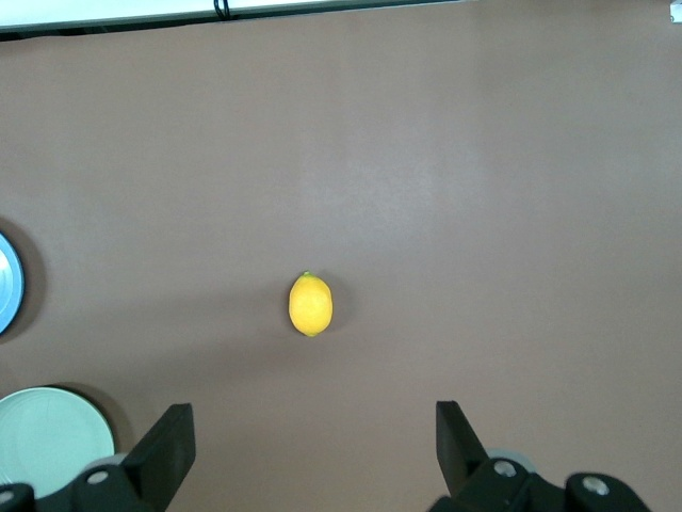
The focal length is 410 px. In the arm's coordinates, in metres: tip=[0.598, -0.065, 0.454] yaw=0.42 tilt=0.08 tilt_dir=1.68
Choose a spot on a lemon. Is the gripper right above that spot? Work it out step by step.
Lemon: at (311, 293)
Spot straight below the gripper: (326, 288)
Error right in the picture ~ -0.020 m
Error up in the picture ~ -0.005 m
Picture right, in the arm's axes = (cos(yaw), sin(yaw)) = (cos(0.42), sin(0.42)) = (0.913, 0.408)
Picture up, in the arm's axes = (-sin(yaw), cos(yaw)) = (-0.408, 0.913)
Move = error right * picture right + error up * picture up = -0.020 * (0.913, 0.408) + (-0.005) * (-0.408, 0.913) = (-0.016, -0.013) m
New position = tip + move = (0.598, -0.065) + (-0.016, -0.013) = (0.582, -0.078) m
Distance to move = sqrt((-0.016)**2 + (-0.013)**2) = 0.021 m
Lined up (within 0.02 m)? 0.021 >= 0.02, so no
